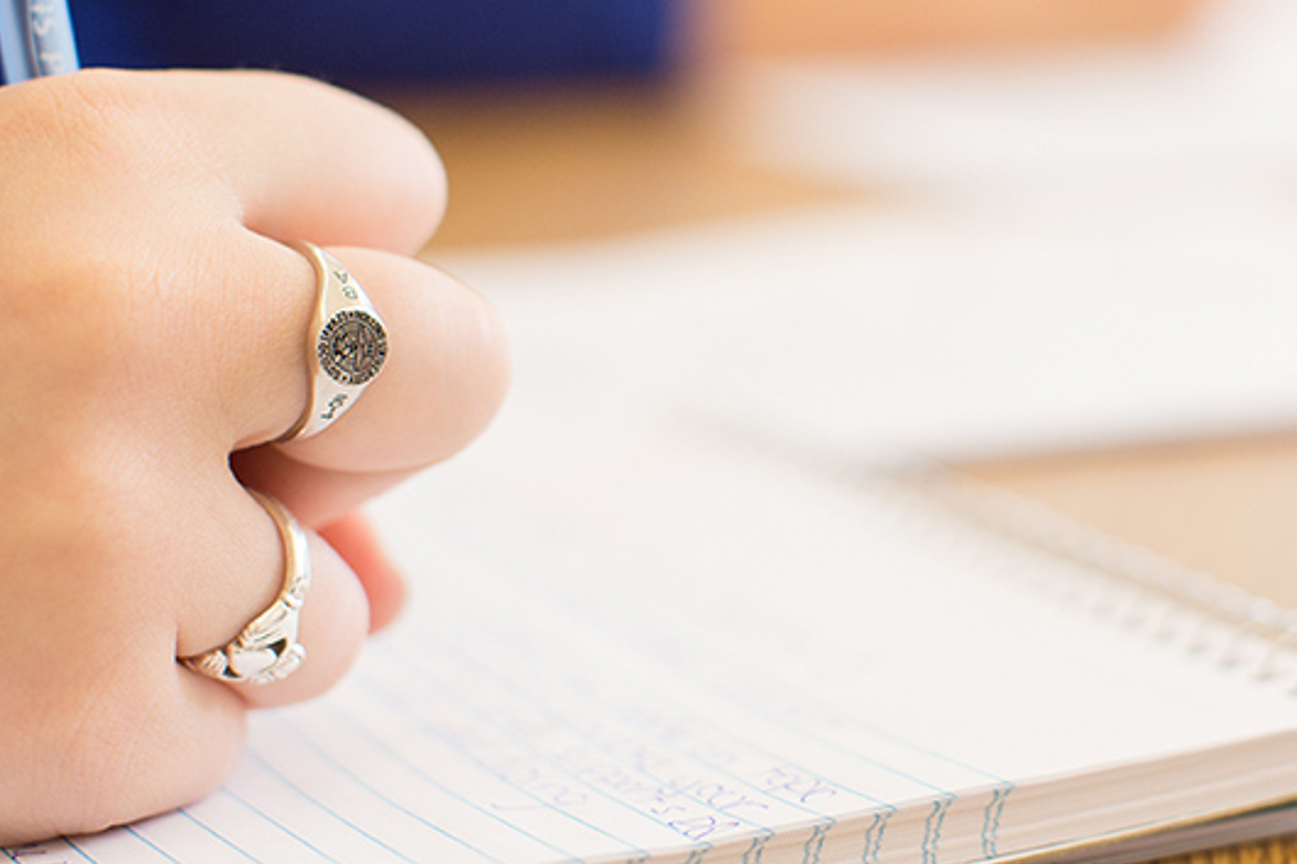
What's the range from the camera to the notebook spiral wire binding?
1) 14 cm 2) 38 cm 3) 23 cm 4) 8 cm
2
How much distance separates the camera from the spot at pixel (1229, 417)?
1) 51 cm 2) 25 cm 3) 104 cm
1
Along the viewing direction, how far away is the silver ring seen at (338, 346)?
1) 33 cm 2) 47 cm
1
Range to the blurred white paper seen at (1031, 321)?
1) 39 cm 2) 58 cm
2
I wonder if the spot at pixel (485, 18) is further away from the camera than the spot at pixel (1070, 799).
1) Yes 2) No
1
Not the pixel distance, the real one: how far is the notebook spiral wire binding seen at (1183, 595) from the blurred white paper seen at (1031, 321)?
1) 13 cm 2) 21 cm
2
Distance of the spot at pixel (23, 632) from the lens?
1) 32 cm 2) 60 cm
1
